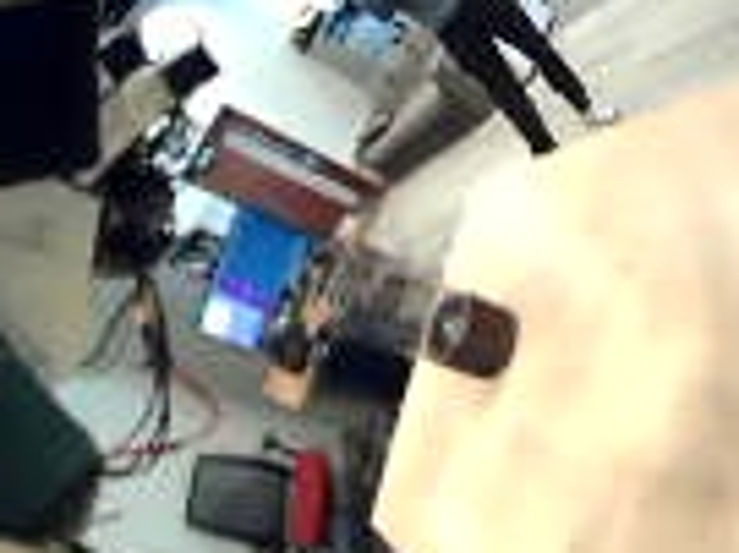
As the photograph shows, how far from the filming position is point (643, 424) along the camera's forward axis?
323mm

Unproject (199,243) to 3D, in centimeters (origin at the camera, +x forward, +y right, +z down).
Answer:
(344.5, -140.3, -26.4)

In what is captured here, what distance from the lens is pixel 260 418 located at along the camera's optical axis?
2860mm

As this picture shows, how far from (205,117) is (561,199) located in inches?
166.70

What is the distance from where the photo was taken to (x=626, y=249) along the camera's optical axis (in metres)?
0.43

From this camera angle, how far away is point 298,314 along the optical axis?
1.98 meters

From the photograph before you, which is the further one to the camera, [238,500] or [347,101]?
[347,101]

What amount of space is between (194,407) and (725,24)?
3.52 metres

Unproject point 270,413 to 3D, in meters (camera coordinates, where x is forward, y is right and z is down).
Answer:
(2.922, -0.731, 0.939)

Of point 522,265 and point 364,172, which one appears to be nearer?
point 522,265

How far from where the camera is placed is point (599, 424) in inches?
14.73

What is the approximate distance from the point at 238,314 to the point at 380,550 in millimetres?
1457

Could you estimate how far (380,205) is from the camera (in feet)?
14.59

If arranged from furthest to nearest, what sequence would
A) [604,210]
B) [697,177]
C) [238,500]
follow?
[238,500] → [604,210] → [697,177]

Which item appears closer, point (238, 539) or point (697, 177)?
point (697, 177)

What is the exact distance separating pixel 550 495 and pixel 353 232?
52.24 inches

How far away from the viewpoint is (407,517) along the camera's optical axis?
2.145 feet

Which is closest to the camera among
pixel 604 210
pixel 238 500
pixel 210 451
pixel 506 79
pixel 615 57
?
pixel 604 210

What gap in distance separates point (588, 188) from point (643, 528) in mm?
462

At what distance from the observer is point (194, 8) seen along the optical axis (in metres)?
4.02

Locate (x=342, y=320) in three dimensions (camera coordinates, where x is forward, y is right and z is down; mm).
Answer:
(522, -35, 53)

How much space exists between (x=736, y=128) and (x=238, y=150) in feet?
14.44

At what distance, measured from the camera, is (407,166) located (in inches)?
155.59
